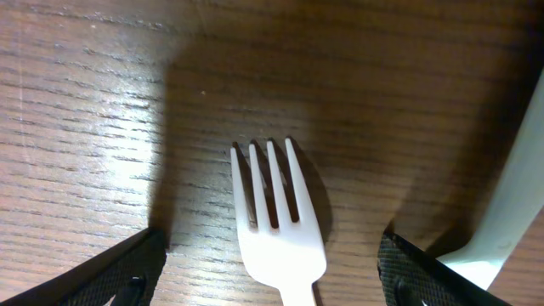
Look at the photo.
How should the jaws travel relative to themselves to get to the fork at x=282, y=251? Round it. Reply in plain English.
Estimate: 0 centimeters to the right, 1 centimeter up and 1 centimeter back.
Which way must you shift to be aligned with the white handle at x=477, y=262: left or right? Reply in plain English.
That's right.
